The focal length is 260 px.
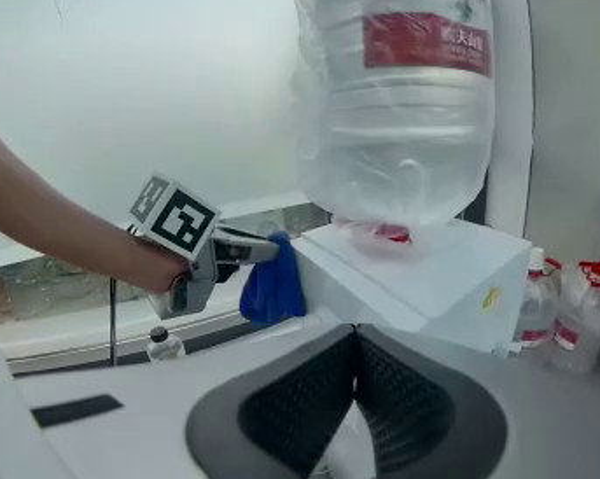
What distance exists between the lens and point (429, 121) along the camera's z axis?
0.212 meters

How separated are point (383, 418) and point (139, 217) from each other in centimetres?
28.5

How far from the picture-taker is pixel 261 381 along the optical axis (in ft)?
0.246

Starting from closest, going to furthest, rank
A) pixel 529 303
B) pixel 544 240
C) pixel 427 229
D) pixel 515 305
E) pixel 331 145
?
pixel 331 145
pixel 427 229
pixel 515 305
pixel 529 303
pixel 544 240

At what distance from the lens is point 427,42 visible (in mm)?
183

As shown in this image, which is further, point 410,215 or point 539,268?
point 539,268

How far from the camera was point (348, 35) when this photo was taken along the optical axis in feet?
0.685

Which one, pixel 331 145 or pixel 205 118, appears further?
pixel 205 118

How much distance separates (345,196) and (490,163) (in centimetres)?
134.0

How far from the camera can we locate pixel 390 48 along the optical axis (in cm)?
19.5

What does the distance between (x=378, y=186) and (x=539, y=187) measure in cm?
126.7

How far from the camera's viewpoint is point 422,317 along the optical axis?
224 mm

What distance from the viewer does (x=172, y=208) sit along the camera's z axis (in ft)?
0.892

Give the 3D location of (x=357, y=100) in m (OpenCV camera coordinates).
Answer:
(0.052, -0.134, 0.228)

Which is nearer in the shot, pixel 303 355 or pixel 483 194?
pixel 303 355

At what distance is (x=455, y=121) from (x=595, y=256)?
1.289m

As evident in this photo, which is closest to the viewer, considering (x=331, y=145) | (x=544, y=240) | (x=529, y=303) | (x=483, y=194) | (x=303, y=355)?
(x=303, y=355)

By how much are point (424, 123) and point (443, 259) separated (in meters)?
0.173

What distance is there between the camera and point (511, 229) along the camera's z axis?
44.10 inches

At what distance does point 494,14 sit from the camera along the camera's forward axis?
81.5 cm

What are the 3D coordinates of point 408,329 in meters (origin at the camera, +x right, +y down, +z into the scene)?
(0.092, 0.082, 0.216)

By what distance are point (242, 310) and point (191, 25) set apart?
2.501 ft

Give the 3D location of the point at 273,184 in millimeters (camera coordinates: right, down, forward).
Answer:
(-89, -179, 869)
